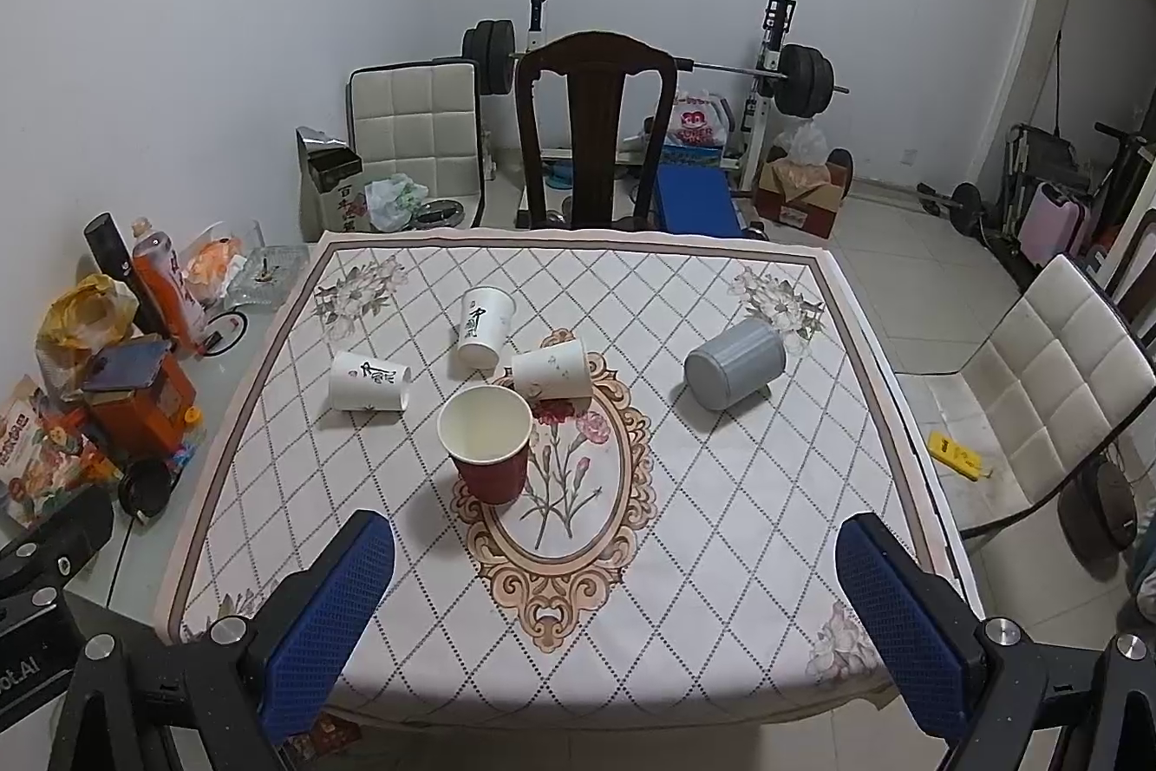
Question: Tap the grey cup at [735, 366] on its left side, camera view. Does the grey cup at [735, 366] end up farther or closer, relative to the red cup at [488, 447]?
Answer: Farther.

Question: If the image were flipped only top to bottom, which side of the grey cup at [735, 366] would the red cup at [488, 447] be on, left or right?
Answer: Left.

